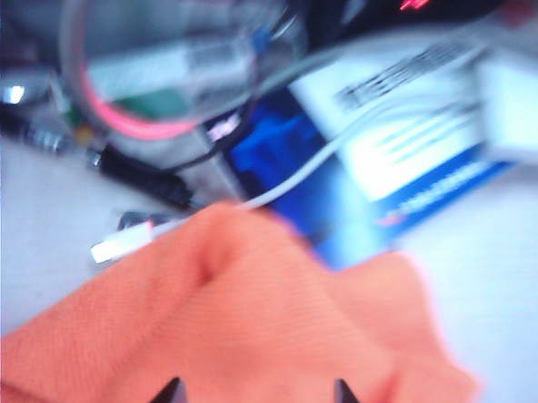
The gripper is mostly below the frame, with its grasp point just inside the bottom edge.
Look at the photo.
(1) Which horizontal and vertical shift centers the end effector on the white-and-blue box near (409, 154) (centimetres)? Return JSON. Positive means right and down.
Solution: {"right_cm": 6, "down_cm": -1}
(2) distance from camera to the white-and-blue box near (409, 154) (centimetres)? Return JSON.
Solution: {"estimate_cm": 20}
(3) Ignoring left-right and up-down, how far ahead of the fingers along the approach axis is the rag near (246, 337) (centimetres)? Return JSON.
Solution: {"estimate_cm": 4}
